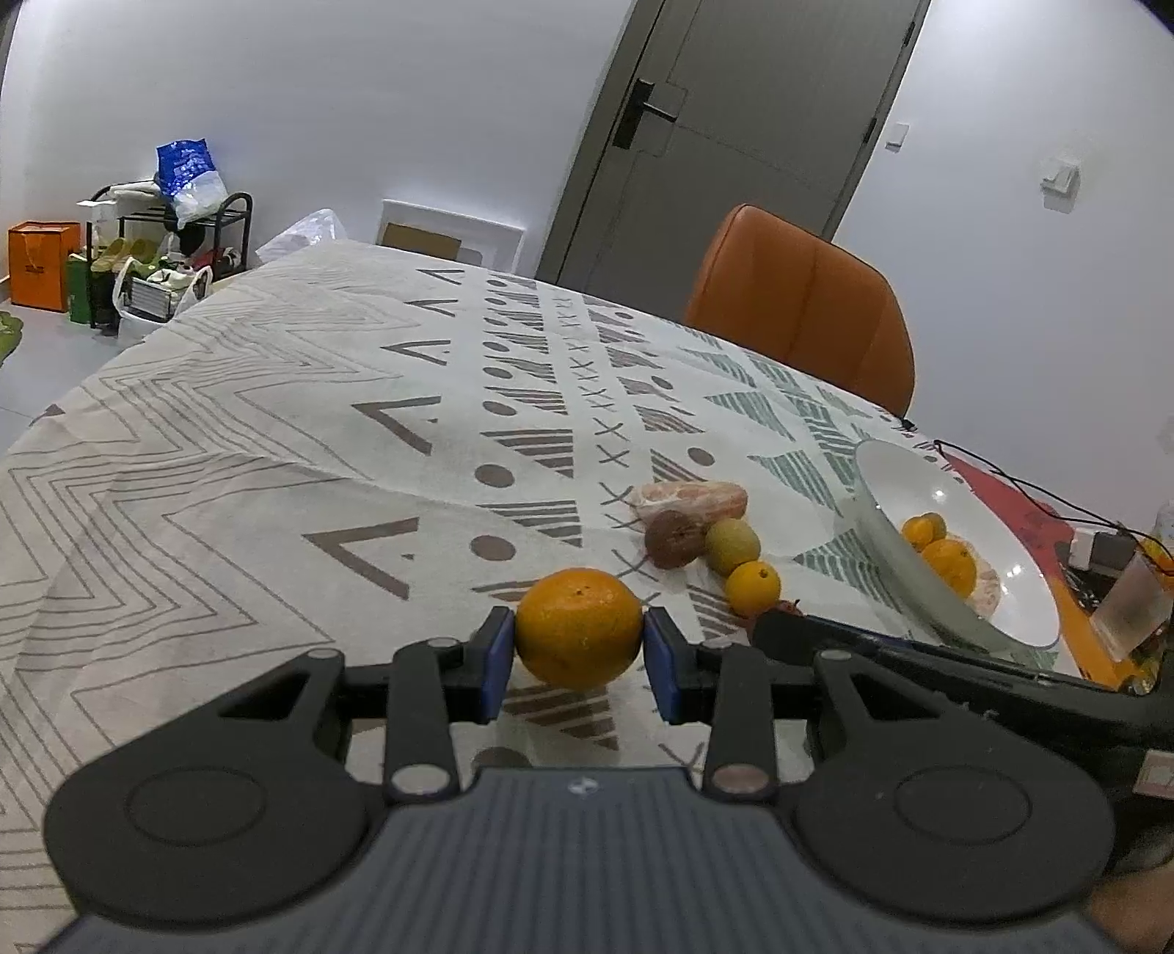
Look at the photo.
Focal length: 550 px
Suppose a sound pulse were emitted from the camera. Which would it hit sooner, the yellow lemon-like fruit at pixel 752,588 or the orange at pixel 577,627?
the orange
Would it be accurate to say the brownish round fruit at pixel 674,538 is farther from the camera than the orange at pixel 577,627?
yes
